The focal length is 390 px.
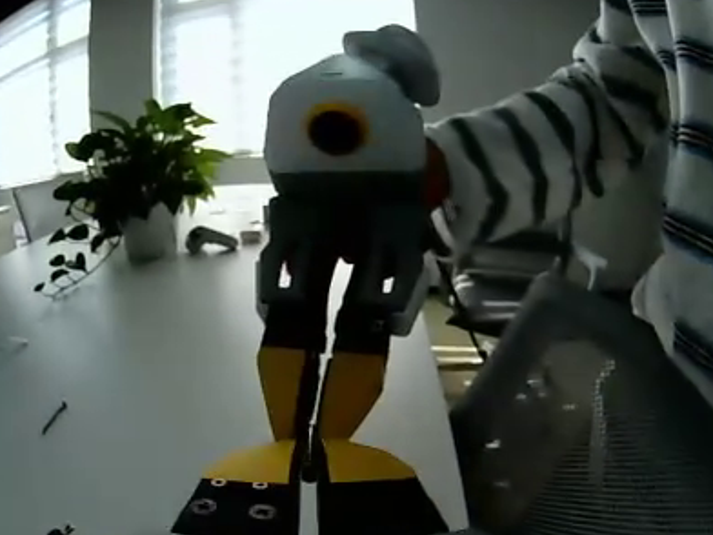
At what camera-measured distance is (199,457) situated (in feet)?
0.910

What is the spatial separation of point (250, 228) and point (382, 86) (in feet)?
2.712

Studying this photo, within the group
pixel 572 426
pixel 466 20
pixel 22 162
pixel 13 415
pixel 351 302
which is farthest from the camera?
pixel 22 162

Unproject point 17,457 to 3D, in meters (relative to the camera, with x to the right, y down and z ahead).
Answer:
(-0.307, 0.182, 0.217)

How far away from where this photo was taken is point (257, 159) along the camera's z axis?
92.89 inches

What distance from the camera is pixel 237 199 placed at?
4.963 ft

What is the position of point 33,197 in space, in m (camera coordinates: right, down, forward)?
(-1.340, -0.308, 1.170)

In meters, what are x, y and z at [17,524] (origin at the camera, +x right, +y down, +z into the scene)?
(-0.252, 0.205, 0.155)

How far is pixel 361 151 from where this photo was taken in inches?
6.36

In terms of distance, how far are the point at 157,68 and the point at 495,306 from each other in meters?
2.536

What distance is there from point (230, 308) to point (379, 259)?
0.439 meters

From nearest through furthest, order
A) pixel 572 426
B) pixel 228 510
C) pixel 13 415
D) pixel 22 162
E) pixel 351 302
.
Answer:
1. pixel 228 510
2. pixel 351 302
3. pixel 572 426
4. pixel 13 415
5. pixel 22 162

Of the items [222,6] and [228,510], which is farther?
[222,6]

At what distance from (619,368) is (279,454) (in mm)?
237

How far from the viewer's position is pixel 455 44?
2083mm

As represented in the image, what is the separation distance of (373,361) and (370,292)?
0.103 ft

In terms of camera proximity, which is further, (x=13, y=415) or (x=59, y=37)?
(x=59, y=37)

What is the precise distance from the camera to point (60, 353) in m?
0.394

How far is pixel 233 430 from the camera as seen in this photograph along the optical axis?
315 mm

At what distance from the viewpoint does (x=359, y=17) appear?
2073 millimetres

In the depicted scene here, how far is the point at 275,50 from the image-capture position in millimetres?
2156

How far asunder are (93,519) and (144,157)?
717 millimetres

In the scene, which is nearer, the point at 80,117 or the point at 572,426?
the point at 572,426
